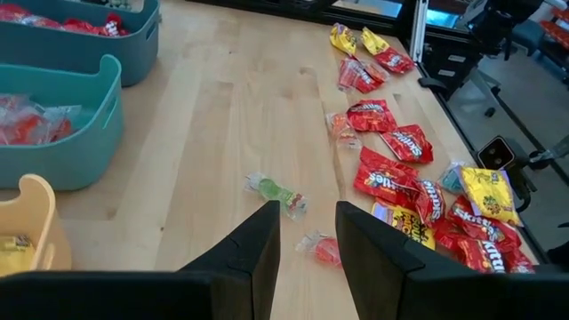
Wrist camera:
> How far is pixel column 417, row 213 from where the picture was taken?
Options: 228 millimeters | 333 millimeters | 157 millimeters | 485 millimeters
333 millimeters
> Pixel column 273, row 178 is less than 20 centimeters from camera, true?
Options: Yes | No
No
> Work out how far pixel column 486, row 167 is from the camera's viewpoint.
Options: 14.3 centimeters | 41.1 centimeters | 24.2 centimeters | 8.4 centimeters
41.1 centimeters
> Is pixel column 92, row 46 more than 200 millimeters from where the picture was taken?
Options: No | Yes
Yes
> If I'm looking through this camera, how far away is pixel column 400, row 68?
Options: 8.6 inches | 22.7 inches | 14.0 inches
22.7 inches
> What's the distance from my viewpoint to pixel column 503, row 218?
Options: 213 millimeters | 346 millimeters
346 millimeters
